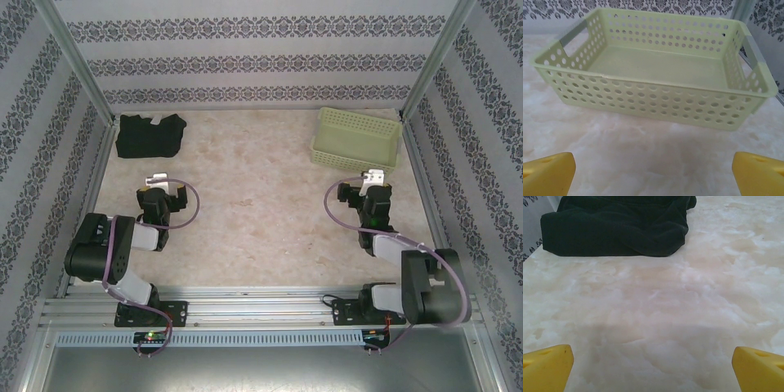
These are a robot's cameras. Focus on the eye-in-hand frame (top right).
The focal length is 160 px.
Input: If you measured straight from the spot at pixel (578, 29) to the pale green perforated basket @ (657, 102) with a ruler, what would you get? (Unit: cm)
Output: 19.5cm
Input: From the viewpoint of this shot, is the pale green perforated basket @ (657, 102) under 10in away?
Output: Yes
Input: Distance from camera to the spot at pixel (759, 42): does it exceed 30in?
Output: No
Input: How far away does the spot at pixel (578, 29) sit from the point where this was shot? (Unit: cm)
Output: 27.3cm
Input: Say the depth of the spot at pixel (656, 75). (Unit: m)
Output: 0.310m
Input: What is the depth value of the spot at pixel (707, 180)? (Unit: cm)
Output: 18.3cm
